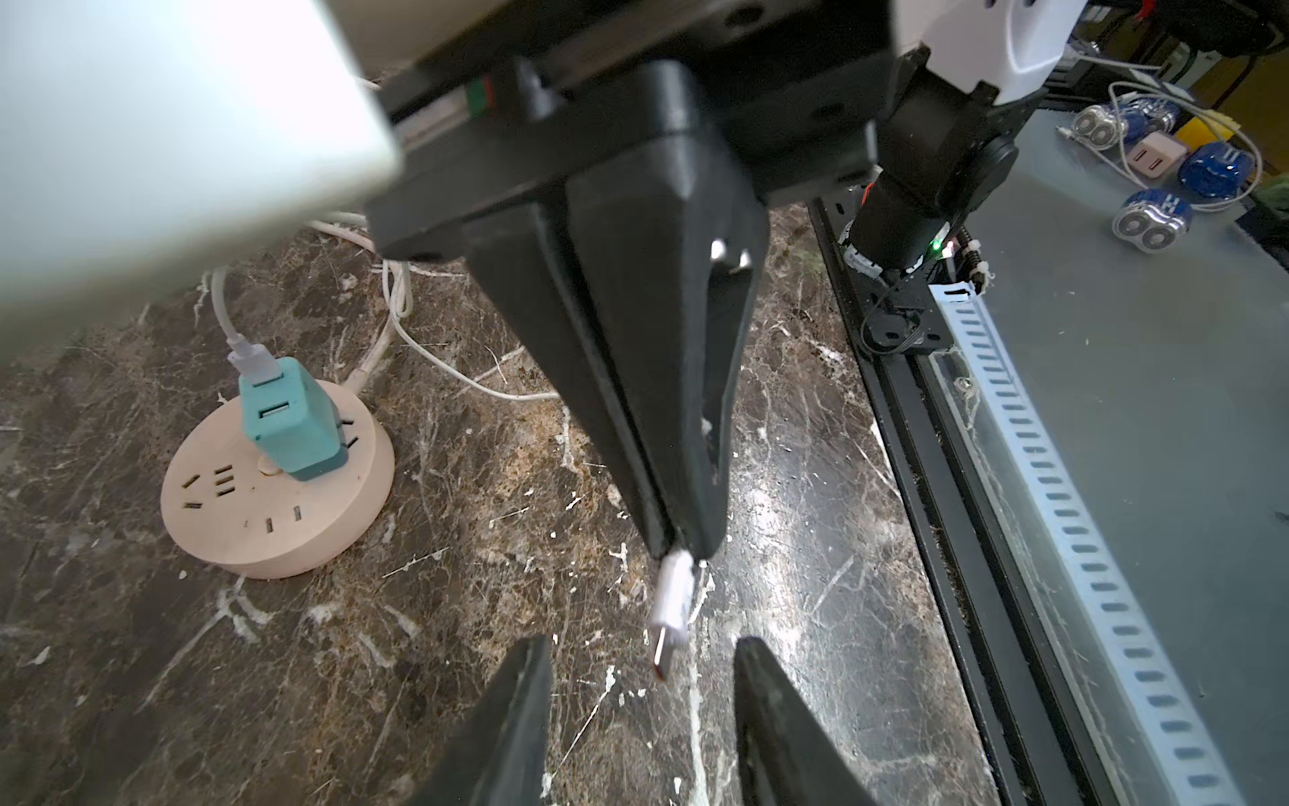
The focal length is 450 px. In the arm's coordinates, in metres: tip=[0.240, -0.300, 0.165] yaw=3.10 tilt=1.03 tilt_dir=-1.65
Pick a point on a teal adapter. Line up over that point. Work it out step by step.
Teal adapter: pixel (289, 410)
Where the gripper would land: (618, 685)
Gap right in the image ≈ -0.156 m
Gap up in the image ≈ 0.101 m
Image right, in the arm's axes = (cos(yaw), sin(yaw)) = (cos(3.10), sin(3.10)) = (-0.999, 0.042)
Image up, in the arm's axes = (-sin(yaw), cos(yaw)) = (-0.042, -0.999)
Move = gap right × image right + gap up × image up = -0.156 × (-0.999, 0.042) + 0.101 × (-0.042, -0.999) = (0.152, -0.107) m
New position = tip + move = (0.240, -0.300) + (0.152, -0.107) = (0.392, -0.407) m
Length of the move = √(0.152² + (-0.107)²) = 0.186 m
Lined up before the move (within 0.02 m)? 0.186 ≥ 0.02, so no
